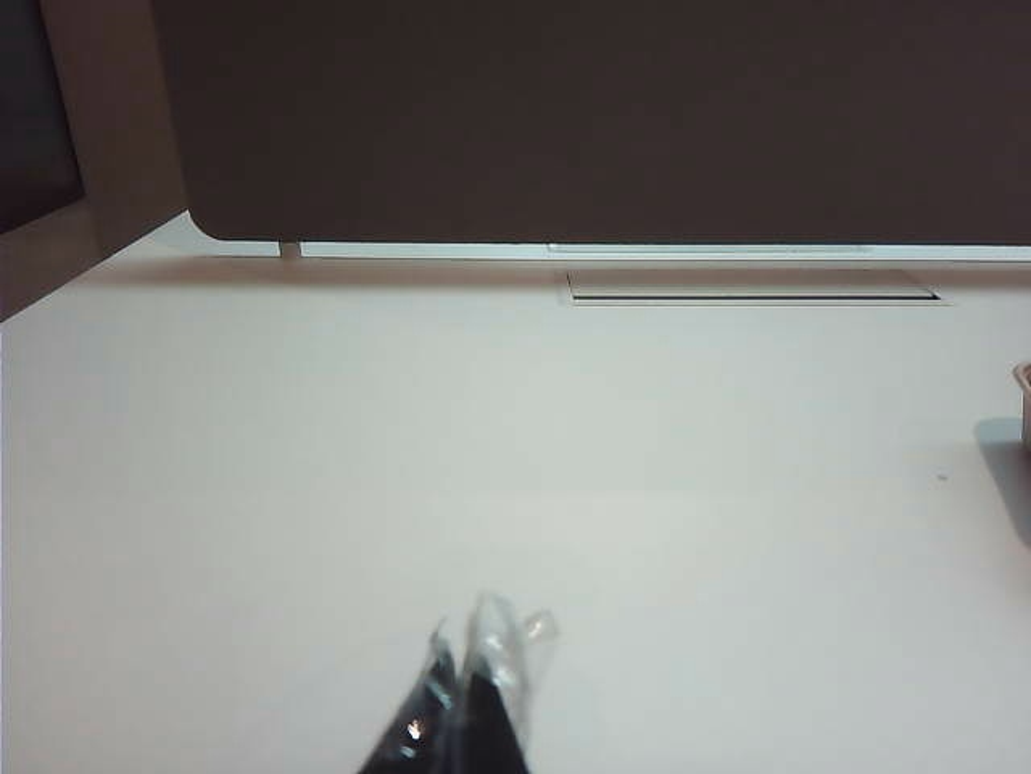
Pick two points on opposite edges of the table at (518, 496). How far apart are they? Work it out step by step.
Physical span ≈ 56.5 cm
Opposite edges: (12, 496), (997, 496)
Apparent span = 997 - 12 = 985 px
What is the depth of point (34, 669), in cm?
30.5
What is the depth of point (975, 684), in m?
0.30
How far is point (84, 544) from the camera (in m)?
0.38
